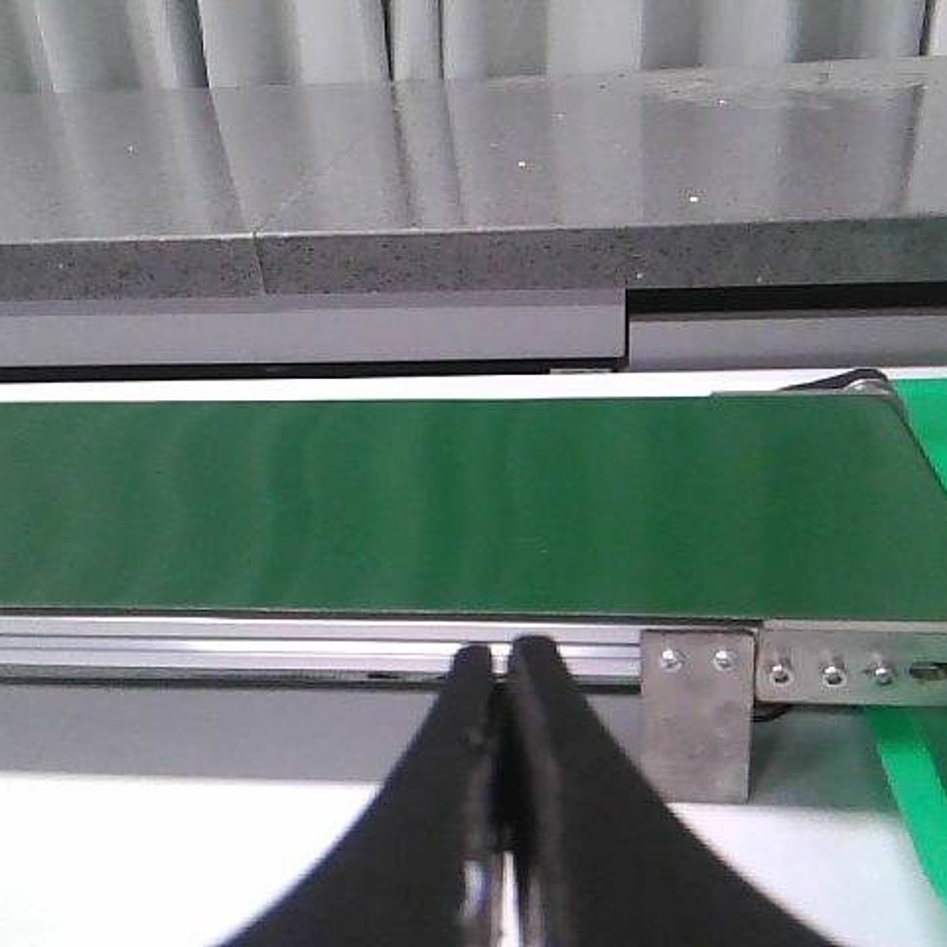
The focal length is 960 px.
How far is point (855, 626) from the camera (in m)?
0.276
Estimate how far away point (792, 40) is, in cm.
100.8
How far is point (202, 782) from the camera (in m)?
0.340
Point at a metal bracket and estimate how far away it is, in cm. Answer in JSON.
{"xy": [693, 669], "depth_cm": 28.7}
